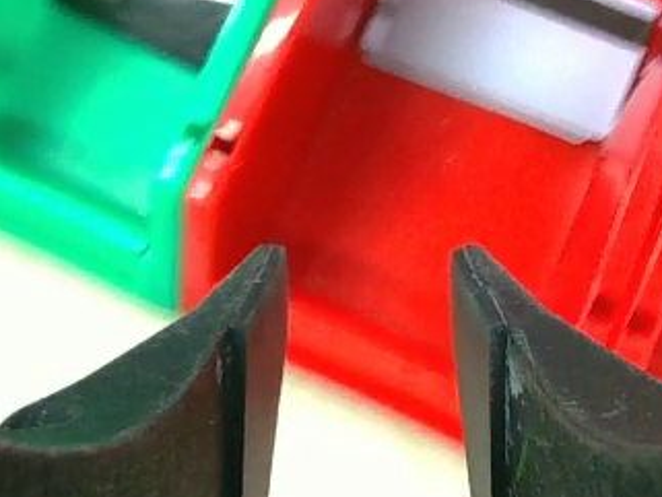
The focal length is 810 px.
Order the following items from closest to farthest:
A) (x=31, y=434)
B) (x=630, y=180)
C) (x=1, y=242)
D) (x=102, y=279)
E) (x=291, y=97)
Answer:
(x=31, y=434) → (x=630, y=180) → (x=291, y=97) → (x=102, y=279) → (x=1, y=242)

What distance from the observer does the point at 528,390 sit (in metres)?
0.082

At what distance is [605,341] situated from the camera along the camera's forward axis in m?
0.211

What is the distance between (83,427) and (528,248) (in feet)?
0.768

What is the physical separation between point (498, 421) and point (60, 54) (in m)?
0.271

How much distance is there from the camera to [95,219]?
0.876 feet

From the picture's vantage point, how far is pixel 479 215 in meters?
0.290

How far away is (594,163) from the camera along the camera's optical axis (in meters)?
0.284

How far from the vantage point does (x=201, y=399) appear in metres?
0.082

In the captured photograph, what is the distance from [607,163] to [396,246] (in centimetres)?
7.9

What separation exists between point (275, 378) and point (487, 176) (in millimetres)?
182

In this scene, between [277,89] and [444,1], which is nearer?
[277,89]

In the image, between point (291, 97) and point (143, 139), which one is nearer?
point (291, 97)

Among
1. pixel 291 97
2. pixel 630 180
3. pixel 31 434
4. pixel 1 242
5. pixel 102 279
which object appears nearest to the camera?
pixel 31 434

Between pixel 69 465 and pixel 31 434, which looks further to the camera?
pixel 31 434

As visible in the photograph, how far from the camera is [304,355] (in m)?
0.261

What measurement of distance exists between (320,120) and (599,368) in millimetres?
219

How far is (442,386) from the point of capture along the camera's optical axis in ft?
0.810

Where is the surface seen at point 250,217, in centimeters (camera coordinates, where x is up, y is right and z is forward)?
(1.0, -2.6, 26.4)

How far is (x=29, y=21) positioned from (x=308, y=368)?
172 mm

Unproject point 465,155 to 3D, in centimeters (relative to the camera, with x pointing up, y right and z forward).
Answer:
(3.4, 4.9, 29.2)

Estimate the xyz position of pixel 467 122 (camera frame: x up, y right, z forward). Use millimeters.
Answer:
(46, 50, 292)

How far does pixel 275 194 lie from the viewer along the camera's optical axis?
28.2 centimetres
